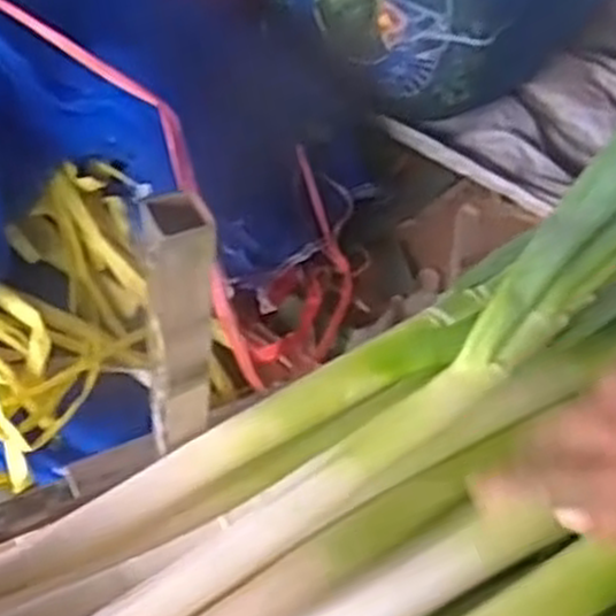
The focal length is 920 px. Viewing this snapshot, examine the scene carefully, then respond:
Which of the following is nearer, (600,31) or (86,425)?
(86,425)

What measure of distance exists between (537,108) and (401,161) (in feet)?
0.67

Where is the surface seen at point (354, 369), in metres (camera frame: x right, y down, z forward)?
(0.027, 0.036, 0.534)

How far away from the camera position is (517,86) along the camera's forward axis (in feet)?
3.74

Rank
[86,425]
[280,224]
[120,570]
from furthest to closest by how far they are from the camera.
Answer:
1. [280,224]
2. [86,425]
3. [120,570]

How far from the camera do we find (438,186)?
1069 millimetres

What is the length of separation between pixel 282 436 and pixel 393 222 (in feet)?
1.76

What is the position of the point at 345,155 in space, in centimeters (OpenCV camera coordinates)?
(3.9, -15.8, 97.0)

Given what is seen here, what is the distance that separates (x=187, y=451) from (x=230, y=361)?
32.2 centimetres

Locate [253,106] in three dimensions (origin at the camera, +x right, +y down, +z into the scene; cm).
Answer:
(-5.5, -20.0, 92.3)

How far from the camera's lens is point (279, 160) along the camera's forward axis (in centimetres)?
93.0

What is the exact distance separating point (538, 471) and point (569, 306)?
11.1cm

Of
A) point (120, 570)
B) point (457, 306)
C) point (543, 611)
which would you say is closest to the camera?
point (543, 611)

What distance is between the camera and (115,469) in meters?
0.59

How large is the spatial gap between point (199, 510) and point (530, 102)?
79.6 cm

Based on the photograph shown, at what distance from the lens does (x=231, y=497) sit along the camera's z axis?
1.746ft

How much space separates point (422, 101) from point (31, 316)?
20.22 inches

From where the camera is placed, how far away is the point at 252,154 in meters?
0.93

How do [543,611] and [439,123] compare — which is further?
[439,123]

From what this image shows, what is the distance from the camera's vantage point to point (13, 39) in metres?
0.82

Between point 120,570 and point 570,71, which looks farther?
point 570,71

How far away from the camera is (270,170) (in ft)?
3.06

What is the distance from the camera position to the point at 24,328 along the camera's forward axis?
77.8cm
